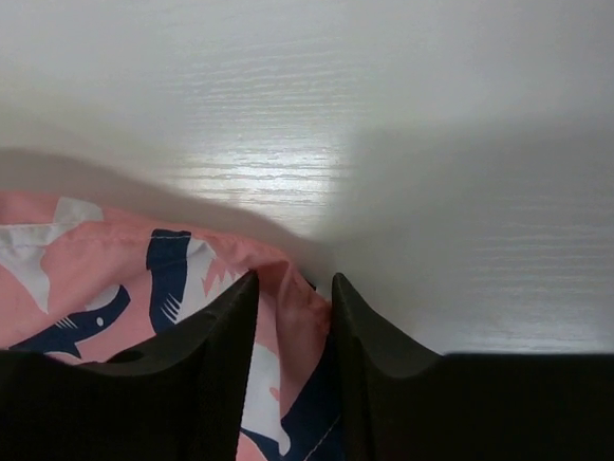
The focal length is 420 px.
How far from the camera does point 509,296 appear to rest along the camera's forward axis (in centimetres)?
13.2

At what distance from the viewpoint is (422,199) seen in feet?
0.43

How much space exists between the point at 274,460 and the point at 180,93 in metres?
0.14

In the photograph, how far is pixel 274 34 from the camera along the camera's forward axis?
13.0cm

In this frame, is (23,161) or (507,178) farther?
(23,161)

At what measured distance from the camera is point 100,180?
6.38 inches

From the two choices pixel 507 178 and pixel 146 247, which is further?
pixel 146 247

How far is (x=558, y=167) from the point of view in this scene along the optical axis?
119 mm

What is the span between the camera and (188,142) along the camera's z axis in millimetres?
148

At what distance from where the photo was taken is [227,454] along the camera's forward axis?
0.342 ft

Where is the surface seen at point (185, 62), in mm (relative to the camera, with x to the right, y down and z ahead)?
(-41, -57, 141)

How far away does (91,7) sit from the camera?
0.14 m

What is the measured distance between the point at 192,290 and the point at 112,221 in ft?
0.12

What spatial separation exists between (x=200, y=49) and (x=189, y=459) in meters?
0.12

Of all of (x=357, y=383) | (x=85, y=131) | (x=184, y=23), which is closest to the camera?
(x=357, y=383)

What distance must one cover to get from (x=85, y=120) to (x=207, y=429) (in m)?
0.13

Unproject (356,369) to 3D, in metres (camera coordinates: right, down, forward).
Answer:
(0.010, 0.028, 0.083)

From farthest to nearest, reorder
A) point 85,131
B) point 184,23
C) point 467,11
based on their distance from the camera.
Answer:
1. point 85,131
2. point 184,23
3. point 467,11

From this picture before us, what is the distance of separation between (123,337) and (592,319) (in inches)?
6.46

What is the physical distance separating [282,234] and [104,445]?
102mm

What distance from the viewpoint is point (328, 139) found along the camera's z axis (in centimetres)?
13.5

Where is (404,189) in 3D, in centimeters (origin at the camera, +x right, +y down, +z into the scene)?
(3.1, -1.3, 13.2)
